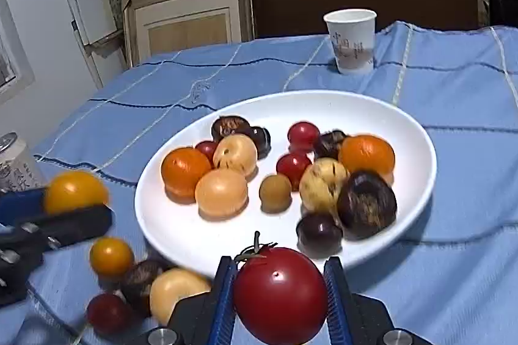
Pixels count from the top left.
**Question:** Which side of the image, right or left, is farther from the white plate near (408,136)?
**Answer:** left

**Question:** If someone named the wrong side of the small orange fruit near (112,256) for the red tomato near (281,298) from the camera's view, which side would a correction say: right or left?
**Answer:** right

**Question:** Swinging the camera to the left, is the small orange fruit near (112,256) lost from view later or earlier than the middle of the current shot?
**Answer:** later

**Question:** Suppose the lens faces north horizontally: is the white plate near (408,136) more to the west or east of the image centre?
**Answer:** east

